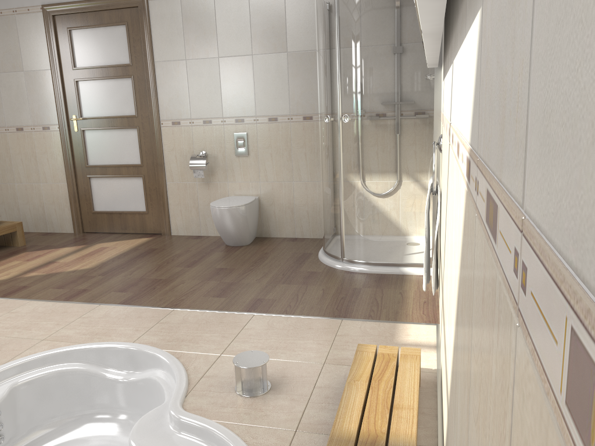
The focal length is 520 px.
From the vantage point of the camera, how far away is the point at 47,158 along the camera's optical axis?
5025 millimetres

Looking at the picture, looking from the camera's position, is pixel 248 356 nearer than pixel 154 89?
Yes

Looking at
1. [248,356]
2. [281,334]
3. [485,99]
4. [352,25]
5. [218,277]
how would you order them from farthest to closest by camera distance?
[218,277], [352,25], [281,334], [248,356], [485,99]

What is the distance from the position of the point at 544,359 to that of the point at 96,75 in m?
5.09

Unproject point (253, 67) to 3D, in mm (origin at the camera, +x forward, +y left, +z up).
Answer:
(4318, 368, 1307)

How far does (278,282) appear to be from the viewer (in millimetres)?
3420

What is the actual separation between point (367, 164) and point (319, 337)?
1.30 m

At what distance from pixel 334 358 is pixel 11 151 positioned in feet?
14.1

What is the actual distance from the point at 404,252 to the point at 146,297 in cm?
171

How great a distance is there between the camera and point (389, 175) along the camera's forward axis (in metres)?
3.37

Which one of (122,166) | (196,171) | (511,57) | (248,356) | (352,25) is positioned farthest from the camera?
(122,166)

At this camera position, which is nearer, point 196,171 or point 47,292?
point 47,292

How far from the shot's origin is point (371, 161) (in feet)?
11.1

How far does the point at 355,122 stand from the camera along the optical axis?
337cm

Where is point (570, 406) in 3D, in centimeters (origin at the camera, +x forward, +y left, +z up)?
(18, -10, -6)

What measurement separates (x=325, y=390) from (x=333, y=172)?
5.94 ft

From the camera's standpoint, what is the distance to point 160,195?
15.7 ft

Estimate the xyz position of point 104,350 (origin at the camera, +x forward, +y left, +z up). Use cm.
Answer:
(256, 96, -63)

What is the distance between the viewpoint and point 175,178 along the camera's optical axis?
473 cm

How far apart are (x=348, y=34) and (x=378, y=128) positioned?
0.62 m

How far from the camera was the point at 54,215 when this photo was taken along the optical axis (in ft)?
16.9

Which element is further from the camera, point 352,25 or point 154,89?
point 154,89

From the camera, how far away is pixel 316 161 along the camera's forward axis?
4.36 m
